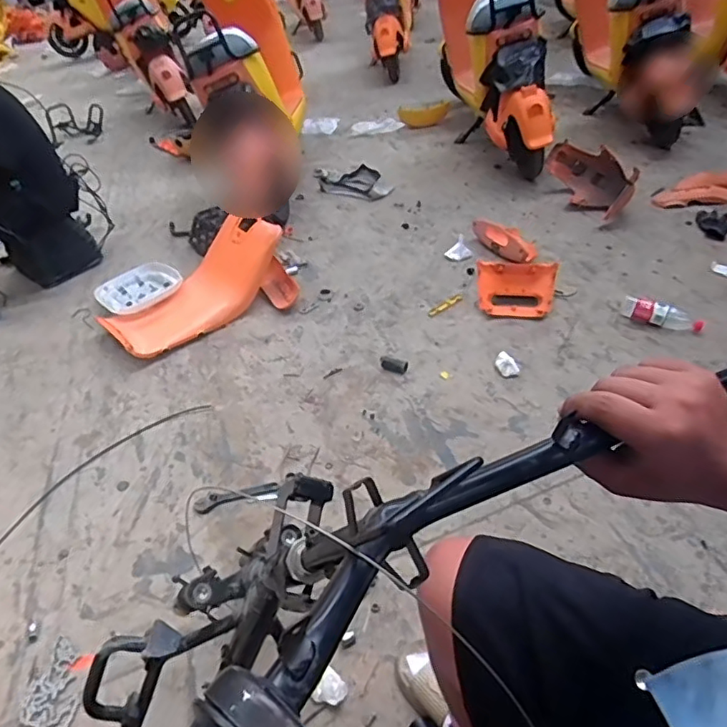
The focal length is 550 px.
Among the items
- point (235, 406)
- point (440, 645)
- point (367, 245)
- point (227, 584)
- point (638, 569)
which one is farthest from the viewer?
point (367, 245)

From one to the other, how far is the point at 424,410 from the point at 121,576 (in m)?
0.800

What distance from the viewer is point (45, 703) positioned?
986mm

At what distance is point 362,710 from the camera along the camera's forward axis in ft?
3.067

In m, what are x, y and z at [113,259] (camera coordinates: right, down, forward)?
(-1.020, -0.425, 2.264)

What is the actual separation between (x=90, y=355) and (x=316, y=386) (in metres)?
0.777

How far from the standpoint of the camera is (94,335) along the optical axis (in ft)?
6.063

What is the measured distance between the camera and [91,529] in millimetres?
1267

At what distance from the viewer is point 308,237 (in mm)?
2230

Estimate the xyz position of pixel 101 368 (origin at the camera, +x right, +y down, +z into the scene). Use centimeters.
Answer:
(-80.3, 1.4, 170.4)

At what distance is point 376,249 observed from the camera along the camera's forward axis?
6.980 ft

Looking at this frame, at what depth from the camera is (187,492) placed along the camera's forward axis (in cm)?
132.8

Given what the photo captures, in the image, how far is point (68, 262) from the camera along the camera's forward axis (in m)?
2.053

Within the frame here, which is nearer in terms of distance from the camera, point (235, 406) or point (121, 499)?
point (121, 499)

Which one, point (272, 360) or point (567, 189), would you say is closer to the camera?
point (272, 360)

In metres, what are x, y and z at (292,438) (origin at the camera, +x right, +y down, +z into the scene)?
(-0.183, 0.193, 1.430)

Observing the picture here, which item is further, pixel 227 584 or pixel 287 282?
pixel 287 282

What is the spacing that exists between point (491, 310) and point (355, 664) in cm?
112.4

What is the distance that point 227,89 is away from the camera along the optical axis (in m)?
2.103

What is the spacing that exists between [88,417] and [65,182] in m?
1.001

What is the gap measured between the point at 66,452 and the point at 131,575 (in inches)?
17.82

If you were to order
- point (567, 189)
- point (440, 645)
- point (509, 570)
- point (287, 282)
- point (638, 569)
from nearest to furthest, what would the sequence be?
point (509, 570) < point (440, 645) < point (638, 569) < point (287, 282) < point (567, 189)

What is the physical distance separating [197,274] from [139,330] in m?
0.266
